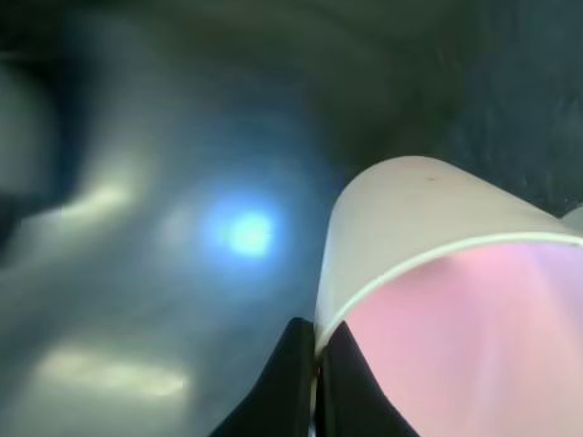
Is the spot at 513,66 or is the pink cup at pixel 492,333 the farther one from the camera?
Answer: spot at 513,66
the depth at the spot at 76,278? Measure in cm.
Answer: 21
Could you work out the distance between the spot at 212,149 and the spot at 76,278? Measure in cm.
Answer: 10
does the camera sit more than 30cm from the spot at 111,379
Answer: No.
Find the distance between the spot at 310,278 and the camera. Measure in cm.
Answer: 24
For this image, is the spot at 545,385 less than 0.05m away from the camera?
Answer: No.
